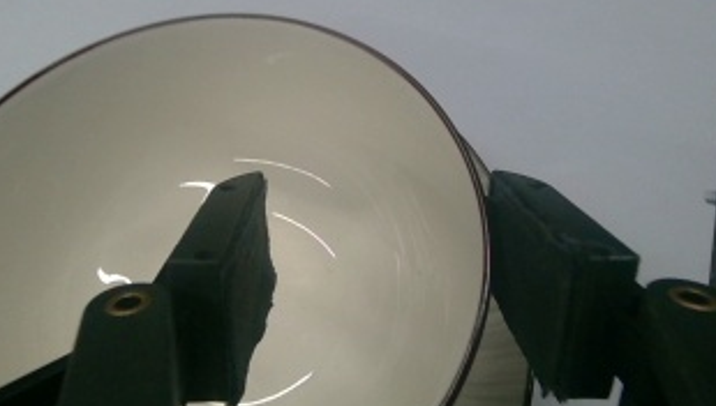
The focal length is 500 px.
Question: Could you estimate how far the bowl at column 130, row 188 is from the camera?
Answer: 0.172 m

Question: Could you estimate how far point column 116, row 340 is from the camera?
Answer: 0.059 m

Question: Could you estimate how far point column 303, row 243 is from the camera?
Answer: 0.172 m

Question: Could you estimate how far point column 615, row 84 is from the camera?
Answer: 0.204 m

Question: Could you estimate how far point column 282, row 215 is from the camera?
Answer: 0.176 m

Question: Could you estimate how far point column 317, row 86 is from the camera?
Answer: 0.157 m

